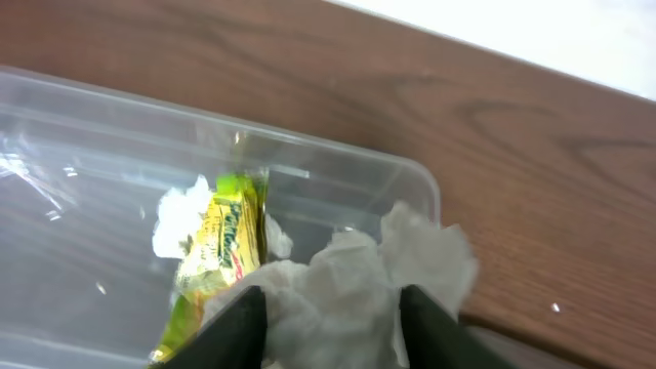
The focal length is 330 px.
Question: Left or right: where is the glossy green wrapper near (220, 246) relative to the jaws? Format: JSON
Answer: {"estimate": "left"}

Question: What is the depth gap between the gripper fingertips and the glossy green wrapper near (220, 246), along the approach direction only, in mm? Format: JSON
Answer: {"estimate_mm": 85}

